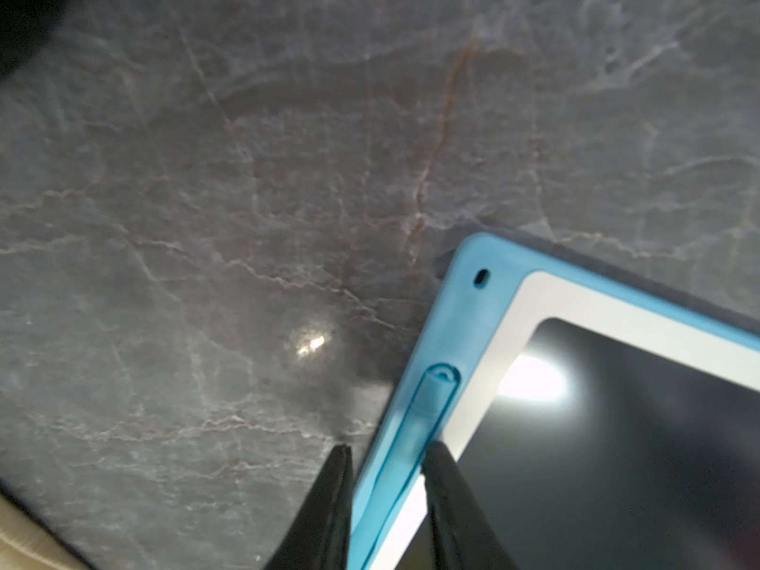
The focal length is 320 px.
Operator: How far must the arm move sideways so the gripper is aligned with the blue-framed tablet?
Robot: right: 0.070 m
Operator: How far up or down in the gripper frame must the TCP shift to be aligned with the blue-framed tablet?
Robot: up: 0.015 m
